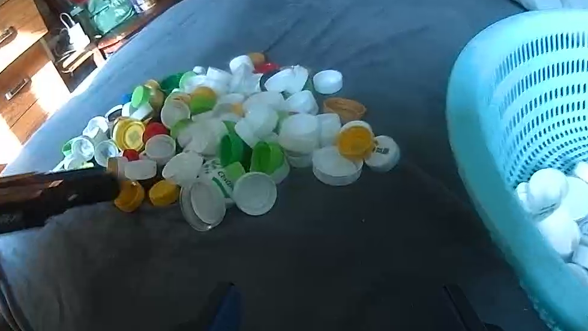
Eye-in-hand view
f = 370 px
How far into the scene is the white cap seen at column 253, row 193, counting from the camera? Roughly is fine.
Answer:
~28 cm
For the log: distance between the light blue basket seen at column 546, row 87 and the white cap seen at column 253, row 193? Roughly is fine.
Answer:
~26 cm
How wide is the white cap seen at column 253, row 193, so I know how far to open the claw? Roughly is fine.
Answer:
~3 cm
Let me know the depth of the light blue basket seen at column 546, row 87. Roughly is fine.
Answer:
~26 cm
